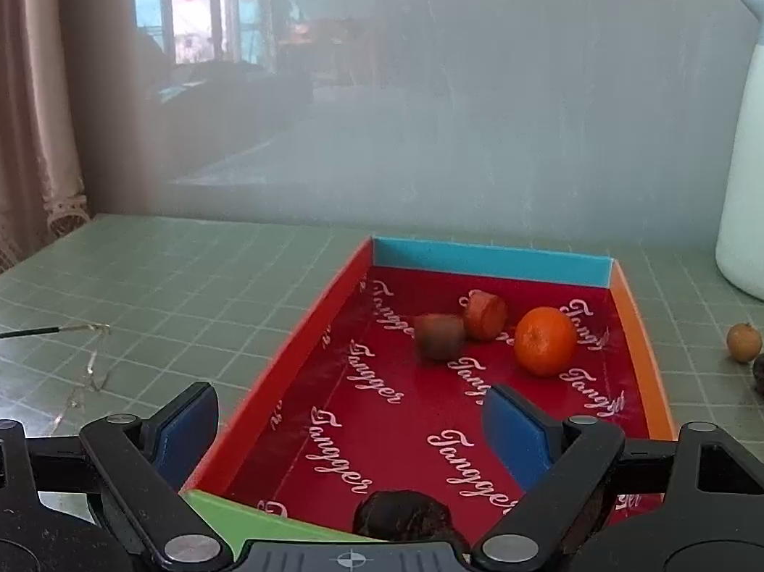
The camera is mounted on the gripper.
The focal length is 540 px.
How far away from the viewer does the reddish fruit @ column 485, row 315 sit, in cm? 32.8 centimeters.
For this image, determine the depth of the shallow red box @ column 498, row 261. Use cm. 34.2 centimeters.
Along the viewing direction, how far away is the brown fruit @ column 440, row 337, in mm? 308 millimeters.
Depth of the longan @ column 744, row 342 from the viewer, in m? 0.283 meters.
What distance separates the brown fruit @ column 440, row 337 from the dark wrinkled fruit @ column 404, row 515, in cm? 14.2 centimeters.
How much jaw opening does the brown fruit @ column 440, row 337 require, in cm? 3.1 centimeters.
